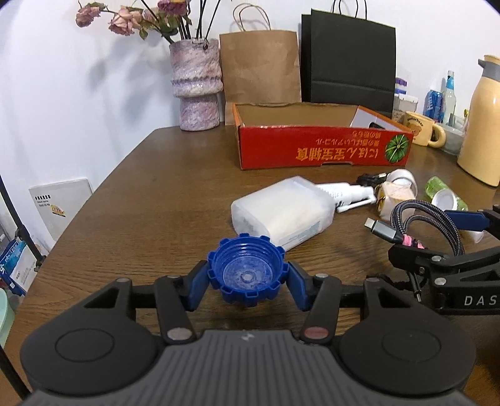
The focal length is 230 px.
Prompt: Tell me how far into the scene the frosted plastic container sits, measured from the camera. Answer in cm. Tell me briefly.
Response: About 20.5 cm.

Prompt: Find which of the brown table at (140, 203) and the blue ribbed bottle cap lies farther from the camera. Tell me briefly.
Response: It's the brown table.

Prompt: length the frosted plastic container please
Answer in cm. Tell me briefly.
Response: My estimate is 9.3 cm.

